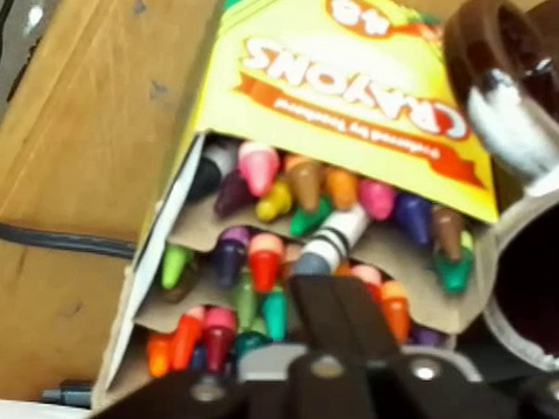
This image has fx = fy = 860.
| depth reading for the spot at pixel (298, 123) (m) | 0.202 |
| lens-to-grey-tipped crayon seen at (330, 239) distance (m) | 0.190 |
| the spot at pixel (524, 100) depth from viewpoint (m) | 0.187 |
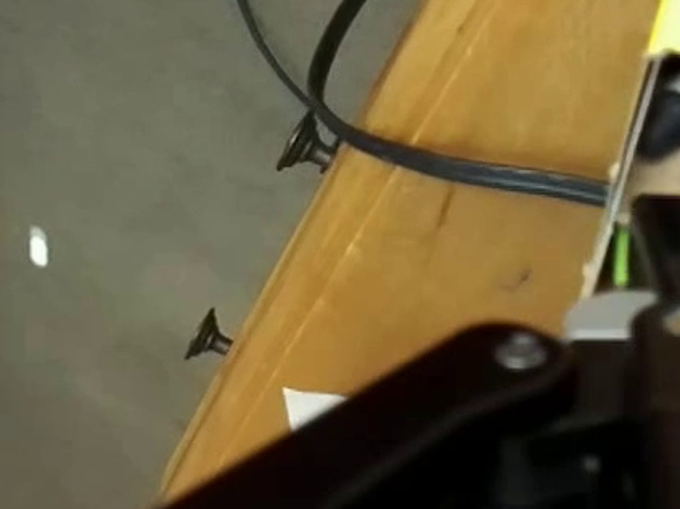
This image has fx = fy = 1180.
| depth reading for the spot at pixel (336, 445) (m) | 0.108 |
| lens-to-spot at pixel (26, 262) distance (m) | 2.026 |
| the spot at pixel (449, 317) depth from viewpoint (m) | 0.383 |
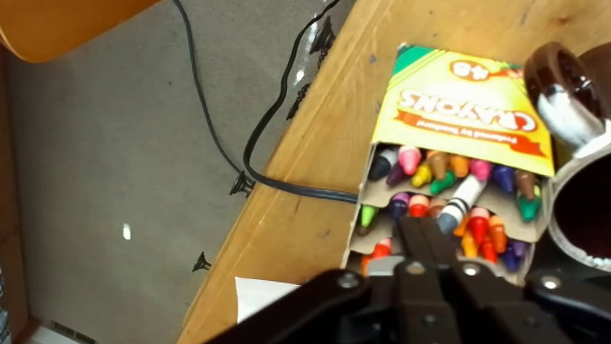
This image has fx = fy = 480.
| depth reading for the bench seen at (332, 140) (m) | 0.316 |
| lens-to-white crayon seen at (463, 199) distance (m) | 0.183 |
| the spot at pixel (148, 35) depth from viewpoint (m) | 1.275 |
